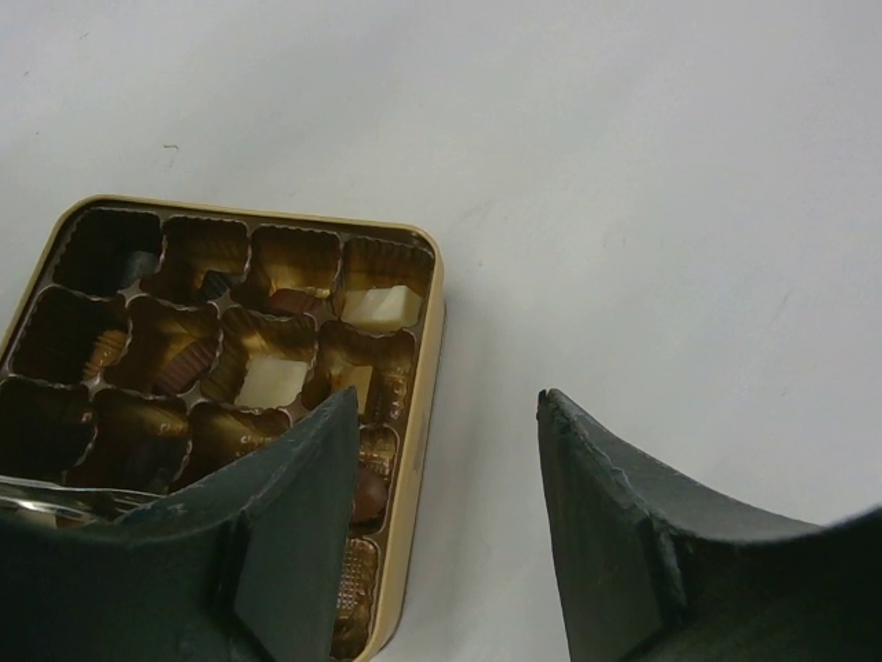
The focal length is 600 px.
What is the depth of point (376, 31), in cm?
39.3
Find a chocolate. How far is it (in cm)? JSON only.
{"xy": [368, 504], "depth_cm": 25.2}
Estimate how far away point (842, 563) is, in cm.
3.8
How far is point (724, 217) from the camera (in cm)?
33.4
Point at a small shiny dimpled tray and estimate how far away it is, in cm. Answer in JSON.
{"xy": [206, 313], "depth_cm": 26.2}
